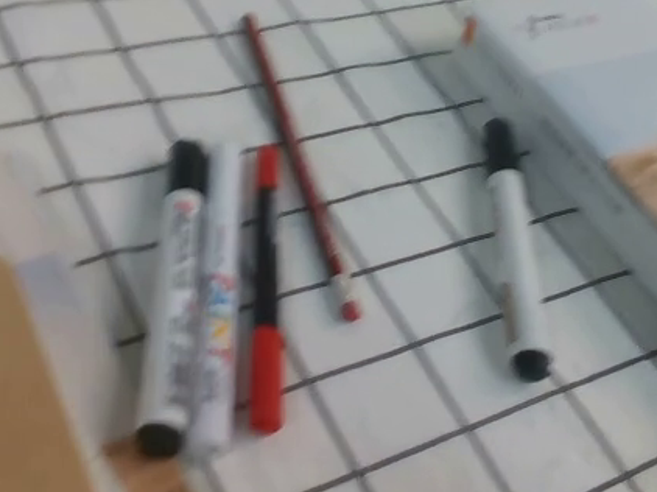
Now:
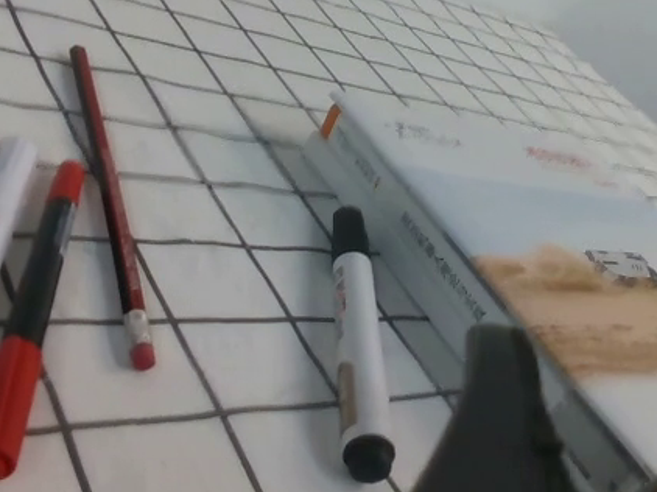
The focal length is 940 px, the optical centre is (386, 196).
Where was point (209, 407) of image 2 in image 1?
[404, 342]
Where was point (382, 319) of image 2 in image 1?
[535, 223]
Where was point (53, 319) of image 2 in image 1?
[280, 294]
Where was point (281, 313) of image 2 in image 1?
[448, 241]
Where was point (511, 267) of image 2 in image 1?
[644, 159]
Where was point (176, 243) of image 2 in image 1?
[357, 196]
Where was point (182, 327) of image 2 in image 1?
[374, 275]
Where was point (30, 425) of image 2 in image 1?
[284, 387]
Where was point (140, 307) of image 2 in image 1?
[340, 271]
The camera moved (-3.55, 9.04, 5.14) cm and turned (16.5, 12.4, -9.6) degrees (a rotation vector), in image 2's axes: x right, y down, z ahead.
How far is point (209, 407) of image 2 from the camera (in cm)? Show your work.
Same point in image 1: (404, 342)
Lens distortion: small
Without the rotation = (404, 342) rotated by (-16.5, -12.4, 9.6) degrees = (137, 631)
Parallax in y = 631 - 407 = 224 px
Pixels from centre = 631 - 196 = 435 px
Depth = (focal length * move down - pixels from centre * move ahead) / parallax = (940 * 9.04 - 435 * 5.14) / 224 = (8497.6 - 2235.9) / 224 = 6261.7 / 224 = 28.0 cm
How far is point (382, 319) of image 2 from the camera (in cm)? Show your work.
Same point in image 1: (535, 223)
Lens distortion: small
Without the rotation = (535, 223) rotated by (-16.5, -12.4, 9.6) degrees = (302, 511)
Parallax in y = 511 - 319 = 192 px
Pixels from centre = 511 - 196 = 315 px
Depth = (focal length * move down - pixels from centre * move ahead) / parallax = (940 * 9.04 - 315 * 5.14) / 192 = (8497.6 - 1619.1) / 192 = 6878.5 / 192 = 35.8 cm
